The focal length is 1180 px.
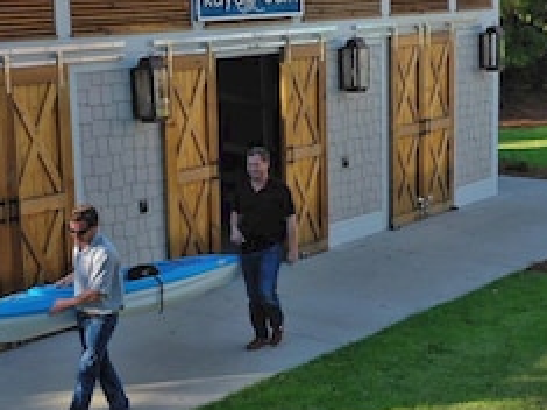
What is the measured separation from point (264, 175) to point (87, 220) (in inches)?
96.6

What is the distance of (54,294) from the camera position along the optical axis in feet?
32.2

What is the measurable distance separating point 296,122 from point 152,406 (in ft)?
17.7

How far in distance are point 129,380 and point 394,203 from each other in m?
6.49

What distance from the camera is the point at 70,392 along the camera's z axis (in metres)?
9.60

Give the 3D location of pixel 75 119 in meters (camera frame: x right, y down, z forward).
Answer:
(-1.86, -0.80, 11.15)

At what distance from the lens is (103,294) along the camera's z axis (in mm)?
8114

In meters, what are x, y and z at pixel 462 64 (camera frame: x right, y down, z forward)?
(2.65, -1.98, 16.68)

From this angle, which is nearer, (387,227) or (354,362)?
(354,362)

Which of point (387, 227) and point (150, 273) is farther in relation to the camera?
point (387, 227)

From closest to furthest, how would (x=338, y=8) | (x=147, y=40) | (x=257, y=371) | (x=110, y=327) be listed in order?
(x=110, y=327)
(x=257, y=371)
(x=147, y=40)
(x=338, y=8)

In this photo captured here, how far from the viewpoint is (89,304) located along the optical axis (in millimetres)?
8137

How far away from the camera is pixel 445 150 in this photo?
16487 mm

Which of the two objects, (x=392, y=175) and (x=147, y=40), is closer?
(x=147, y=40)

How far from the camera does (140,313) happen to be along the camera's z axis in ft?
34.6

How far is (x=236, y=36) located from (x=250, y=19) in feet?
1.00

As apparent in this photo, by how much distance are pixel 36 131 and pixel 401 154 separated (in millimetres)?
6140

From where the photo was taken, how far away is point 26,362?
1040cm

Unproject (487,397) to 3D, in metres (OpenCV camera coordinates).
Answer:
(1.63, 1.46, 8.95)

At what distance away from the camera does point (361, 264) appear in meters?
13.6

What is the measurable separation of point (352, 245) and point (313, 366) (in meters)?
4.86

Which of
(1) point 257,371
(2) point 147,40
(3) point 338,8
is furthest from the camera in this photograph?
(3) point 338,8

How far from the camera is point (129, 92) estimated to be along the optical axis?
38.1 feet
